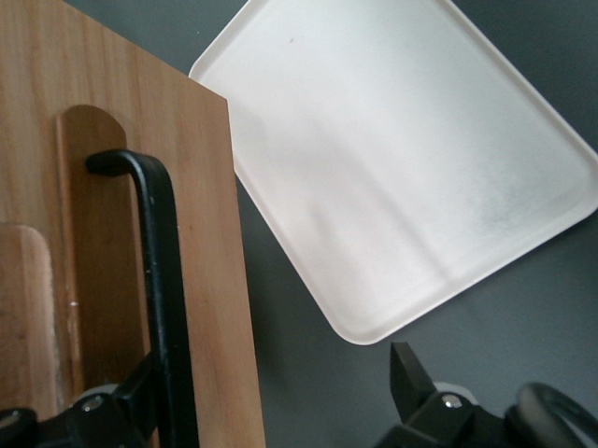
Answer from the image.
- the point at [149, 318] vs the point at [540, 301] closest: the point at [149, 318]
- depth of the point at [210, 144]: 21.5 cm
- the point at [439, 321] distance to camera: 33.0 cm
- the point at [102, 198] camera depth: 14.7 cm
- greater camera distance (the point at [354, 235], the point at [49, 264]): the point at [354, 235]
